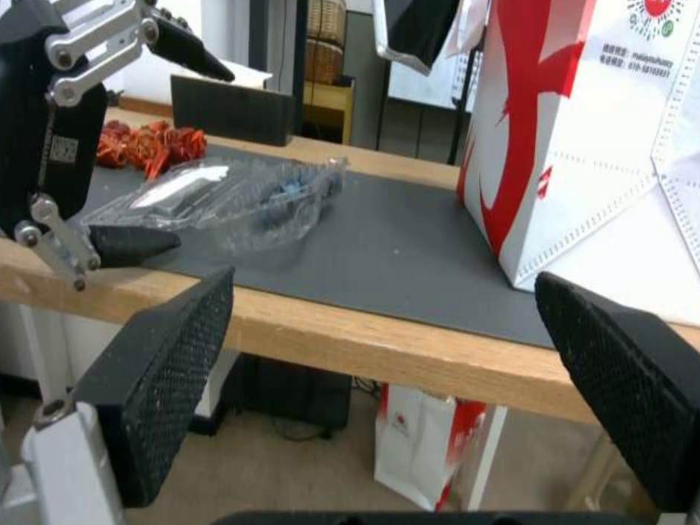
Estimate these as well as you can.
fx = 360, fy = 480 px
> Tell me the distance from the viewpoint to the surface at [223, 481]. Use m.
1.056 m
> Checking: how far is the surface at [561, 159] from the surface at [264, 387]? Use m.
1.136 m
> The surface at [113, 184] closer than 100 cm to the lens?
yes
